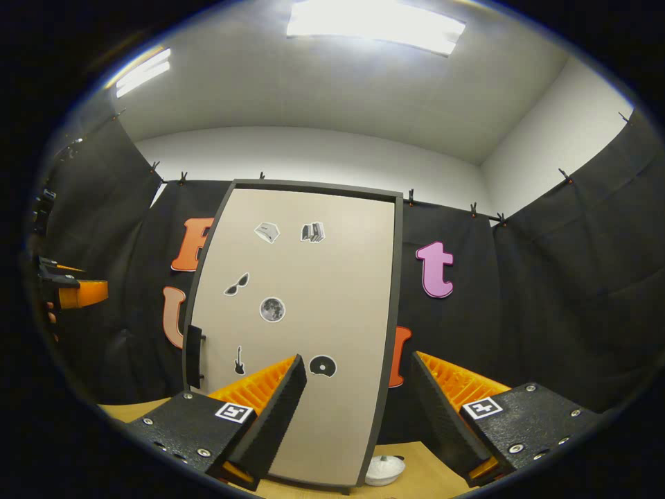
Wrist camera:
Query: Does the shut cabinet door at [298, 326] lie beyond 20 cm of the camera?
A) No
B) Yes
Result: B
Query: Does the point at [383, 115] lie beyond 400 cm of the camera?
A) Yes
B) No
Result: B
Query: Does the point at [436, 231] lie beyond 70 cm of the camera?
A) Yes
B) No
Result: A
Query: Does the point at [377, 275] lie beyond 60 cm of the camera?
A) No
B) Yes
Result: A
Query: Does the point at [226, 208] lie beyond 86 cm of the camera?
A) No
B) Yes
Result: A
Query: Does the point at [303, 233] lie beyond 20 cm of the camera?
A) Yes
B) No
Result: A
